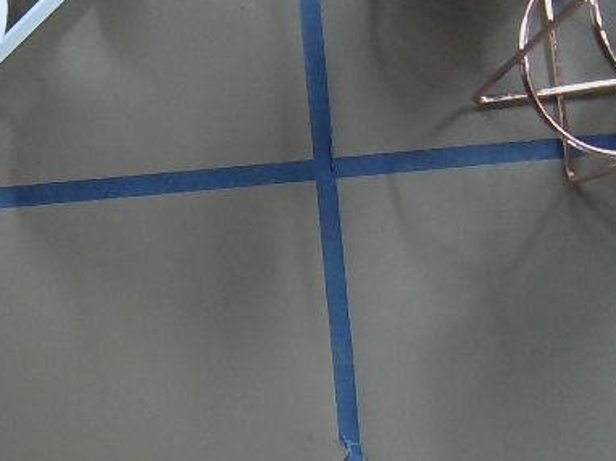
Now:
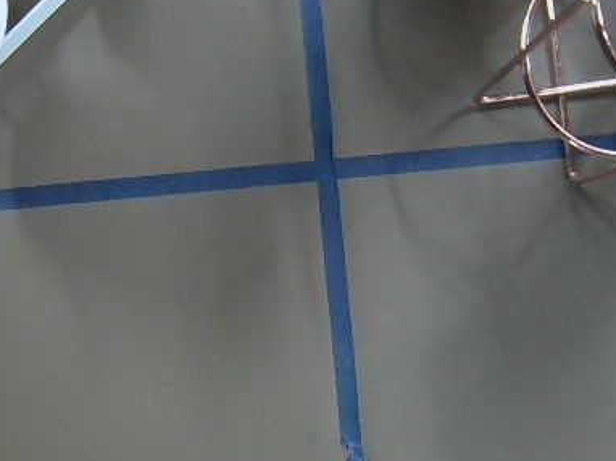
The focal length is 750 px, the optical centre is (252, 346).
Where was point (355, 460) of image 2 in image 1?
[354, 458]
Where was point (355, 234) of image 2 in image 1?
[354, 233]
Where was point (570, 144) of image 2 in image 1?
[568, 143]
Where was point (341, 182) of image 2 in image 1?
[339, 182]
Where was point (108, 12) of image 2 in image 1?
[108, 10]
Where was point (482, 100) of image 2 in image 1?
[481, 100]
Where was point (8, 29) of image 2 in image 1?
[8, 28]
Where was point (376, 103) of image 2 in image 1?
[375, 103]
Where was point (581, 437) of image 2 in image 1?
[579, 436]
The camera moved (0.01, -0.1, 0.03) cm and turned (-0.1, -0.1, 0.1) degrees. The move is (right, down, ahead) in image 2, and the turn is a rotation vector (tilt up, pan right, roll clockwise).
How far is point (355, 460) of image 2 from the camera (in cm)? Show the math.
Match in image 1: (354, 458)
Lens distortion: small
Without the rotation = (354, 458) rotated by (0.1, 0.1, -0.1) degrees = (356, 457)
Shift in y = 457 − 460 = -3 px, too small to triangulate
Estimated depth ≈ 36.3 cm
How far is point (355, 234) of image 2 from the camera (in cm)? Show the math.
Match in image 1: (354, 233)
Lens distortion: small
Without the rotation = (354, 233) rotated by (0.1, 0.1, -0.1) degrees = (355, 231)
Shift in y = 231 − 234 = -3 px, too small to triangulate
Estimated depth ≈ 35.9 cm
